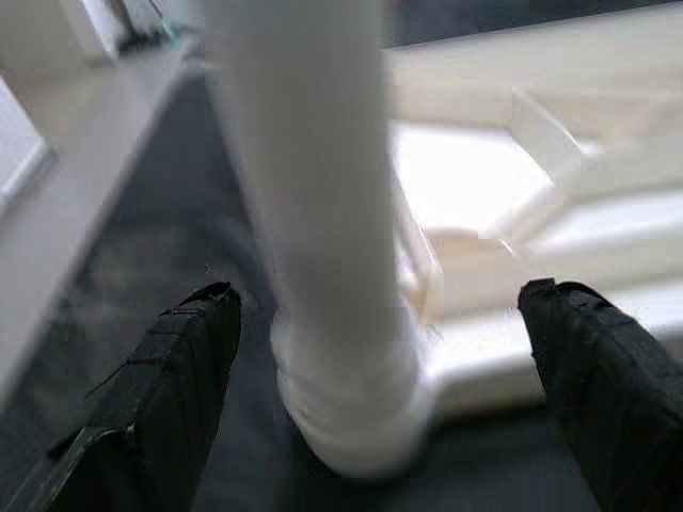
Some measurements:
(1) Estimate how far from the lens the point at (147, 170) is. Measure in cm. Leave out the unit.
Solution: 32.6
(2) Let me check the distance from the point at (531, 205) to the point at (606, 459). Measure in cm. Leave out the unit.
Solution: 18.0
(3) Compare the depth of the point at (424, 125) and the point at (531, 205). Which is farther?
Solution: point at (424, 125)
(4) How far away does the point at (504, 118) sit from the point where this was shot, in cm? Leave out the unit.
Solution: 31.3
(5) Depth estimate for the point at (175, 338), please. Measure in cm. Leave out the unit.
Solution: 7.4
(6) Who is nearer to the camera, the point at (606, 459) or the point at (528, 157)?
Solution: point at (606, 459)
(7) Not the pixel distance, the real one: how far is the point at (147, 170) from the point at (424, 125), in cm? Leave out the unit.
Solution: 21.1
